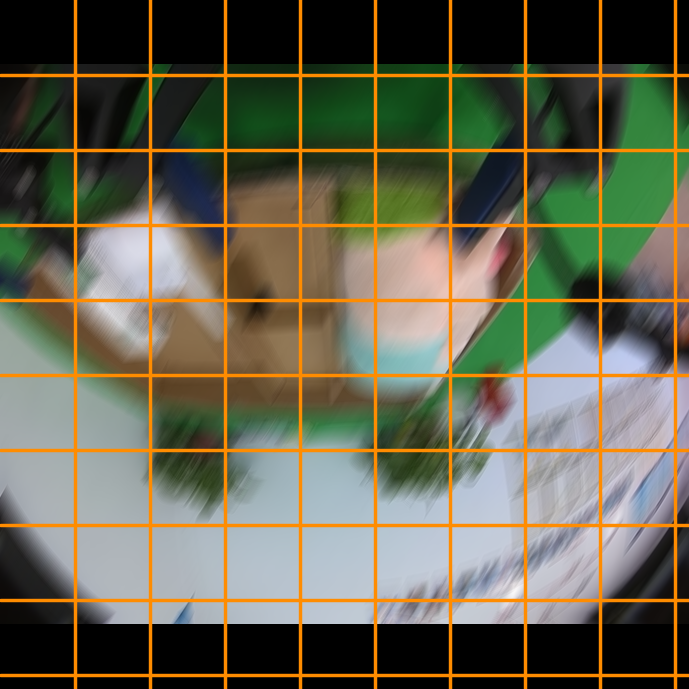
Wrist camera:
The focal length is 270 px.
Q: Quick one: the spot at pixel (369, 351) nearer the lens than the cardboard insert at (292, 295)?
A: Yes
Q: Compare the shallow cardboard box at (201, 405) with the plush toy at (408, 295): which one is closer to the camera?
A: The plush toy
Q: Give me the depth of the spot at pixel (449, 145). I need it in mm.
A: Approximately 132 mm
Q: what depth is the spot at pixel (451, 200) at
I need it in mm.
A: Approximately 105 mm
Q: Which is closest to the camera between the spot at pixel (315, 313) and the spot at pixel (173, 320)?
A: The spot at pixel (315, 313)
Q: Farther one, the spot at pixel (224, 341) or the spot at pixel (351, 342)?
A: The spot at pixel (224, 341)
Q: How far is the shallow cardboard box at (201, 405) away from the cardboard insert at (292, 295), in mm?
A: Approximately 319 mm
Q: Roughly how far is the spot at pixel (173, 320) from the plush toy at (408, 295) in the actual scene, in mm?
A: Approximately 315 mm
